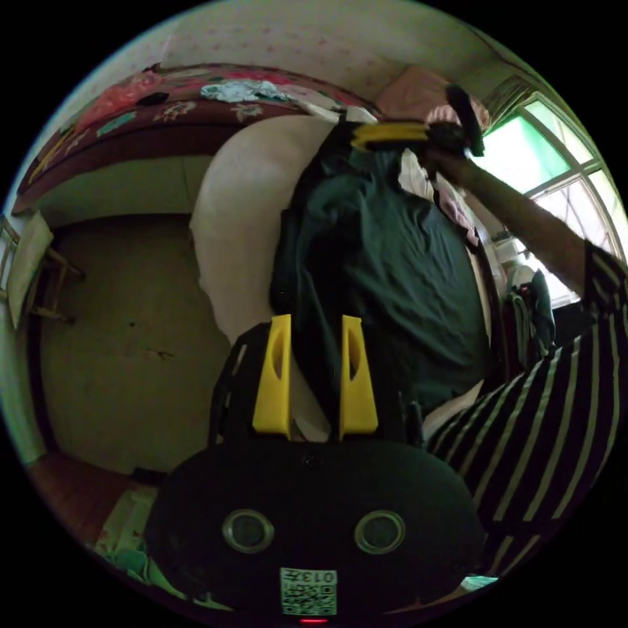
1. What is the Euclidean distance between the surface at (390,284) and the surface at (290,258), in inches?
Around 7.5 in.
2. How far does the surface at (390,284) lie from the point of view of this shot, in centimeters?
Around 31.7 cm.
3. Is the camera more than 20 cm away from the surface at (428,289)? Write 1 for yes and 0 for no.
1
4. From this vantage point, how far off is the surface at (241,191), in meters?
Around 0.235 m.
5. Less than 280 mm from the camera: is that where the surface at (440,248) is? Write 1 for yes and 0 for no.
0
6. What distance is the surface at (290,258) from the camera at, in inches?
Around 9.2 in.
